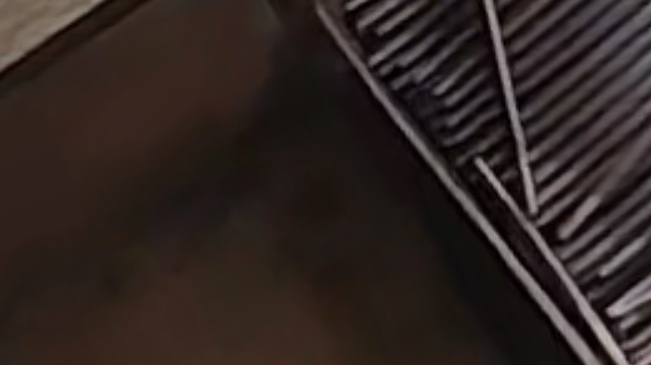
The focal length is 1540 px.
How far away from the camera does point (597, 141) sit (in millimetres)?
1302

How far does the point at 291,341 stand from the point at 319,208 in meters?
0.120

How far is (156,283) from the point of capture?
1404 millimetres

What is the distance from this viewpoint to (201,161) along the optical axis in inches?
55.42

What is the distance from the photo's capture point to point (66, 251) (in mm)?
1413

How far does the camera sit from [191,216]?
1405 millimetres

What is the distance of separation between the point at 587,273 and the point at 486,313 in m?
0.109

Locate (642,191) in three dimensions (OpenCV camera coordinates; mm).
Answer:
(265, 8, 1275)

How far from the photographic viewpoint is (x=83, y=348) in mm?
1400

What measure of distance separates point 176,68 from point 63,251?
0.630ft

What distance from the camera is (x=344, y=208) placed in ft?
4.542

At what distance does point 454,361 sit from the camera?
4.406 ft

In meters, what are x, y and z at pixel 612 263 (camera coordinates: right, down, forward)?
(0.236, 0.068, 1.259)

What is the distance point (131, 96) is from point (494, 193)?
1.114ft

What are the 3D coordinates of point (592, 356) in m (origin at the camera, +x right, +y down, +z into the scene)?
(0.216, 0.142, 1.244)

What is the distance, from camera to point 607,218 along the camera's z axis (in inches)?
50.16

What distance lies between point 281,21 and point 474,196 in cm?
23.6

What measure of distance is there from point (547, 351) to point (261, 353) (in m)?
0.254
